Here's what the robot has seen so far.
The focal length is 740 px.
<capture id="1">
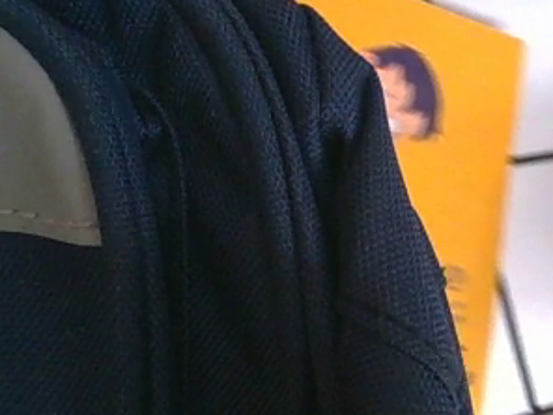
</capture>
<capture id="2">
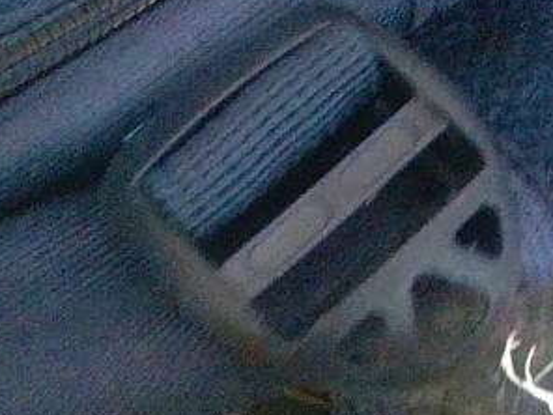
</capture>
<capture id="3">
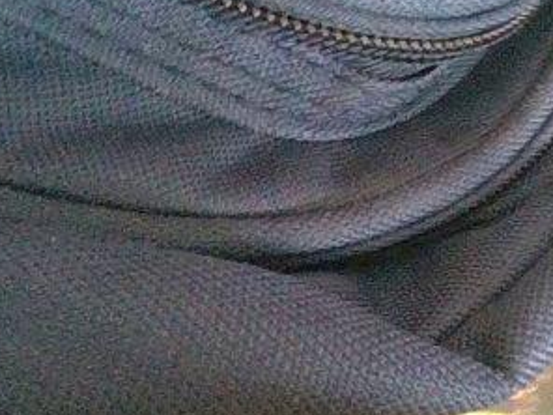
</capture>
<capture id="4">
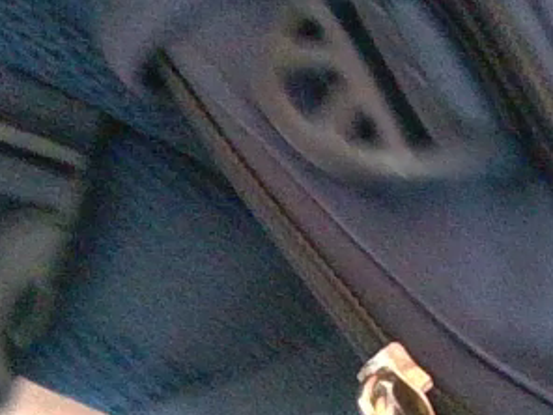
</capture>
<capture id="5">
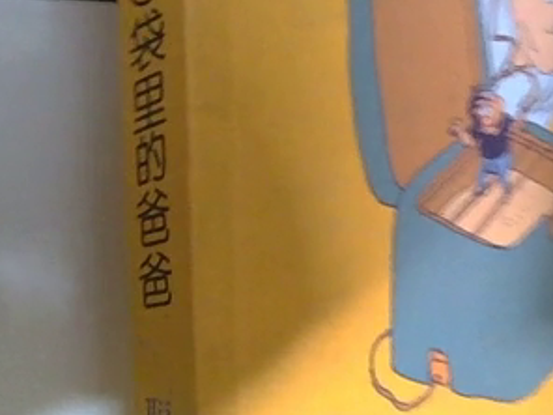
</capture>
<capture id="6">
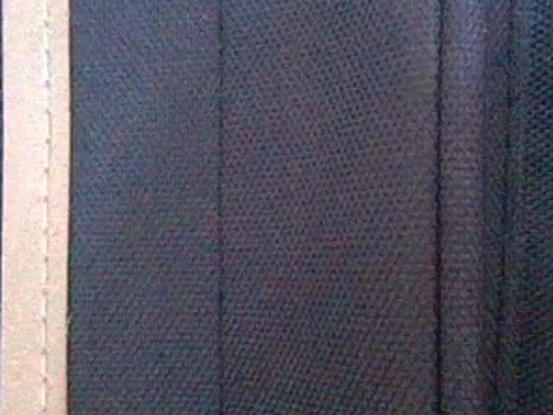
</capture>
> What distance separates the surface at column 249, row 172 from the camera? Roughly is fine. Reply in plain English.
Around 9 cm.
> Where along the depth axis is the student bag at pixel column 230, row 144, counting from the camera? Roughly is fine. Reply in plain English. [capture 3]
It's 14 cm away.
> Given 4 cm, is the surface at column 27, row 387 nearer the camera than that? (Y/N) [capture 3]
N
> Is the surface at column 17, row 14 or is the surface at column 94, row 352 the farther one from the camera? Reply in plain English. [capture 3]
Looks like the surface at column 17, row 14.
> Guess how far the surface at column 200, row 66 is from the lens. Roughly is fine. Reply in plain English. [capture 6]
Roughly 9 cm from the viewpoint.
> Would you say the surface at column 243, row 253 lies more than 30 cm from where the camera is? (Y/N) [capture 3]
N
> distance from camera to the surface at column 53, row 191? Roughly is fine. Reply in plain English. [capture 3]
Depth: 12 cm.
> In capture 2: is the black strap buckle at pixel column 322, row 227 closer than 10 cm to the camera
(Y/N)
Y
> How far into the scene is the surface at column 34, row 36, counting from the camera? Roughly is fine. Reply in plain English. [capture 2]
9 cm, roughly.
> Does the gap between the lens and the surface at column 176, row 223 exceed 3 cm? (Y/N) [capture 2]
Y
